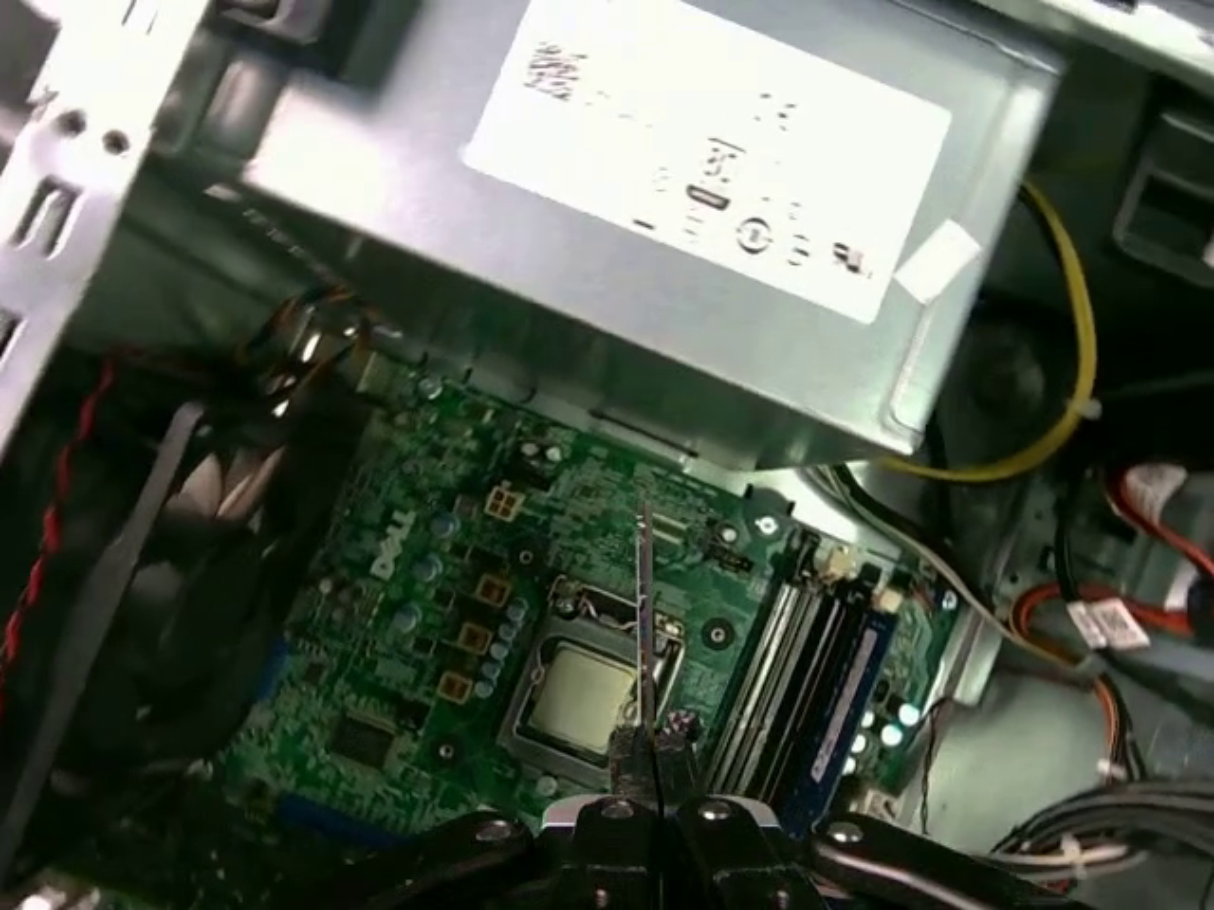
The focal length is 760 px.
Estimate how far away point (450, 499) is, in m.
0.274
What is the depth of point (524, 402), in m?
0.283
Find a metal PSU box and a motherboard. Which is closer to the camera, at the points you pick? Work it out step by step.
Metal PSU box: at (731, 209), depth ≈ 13.5 cm
Motherboard: at (448, 673), depth ≈ 26.4 cm
Comparison: 13.5 < 26.4
Closer: metal PSU box
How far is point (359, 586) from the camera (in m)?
0.271
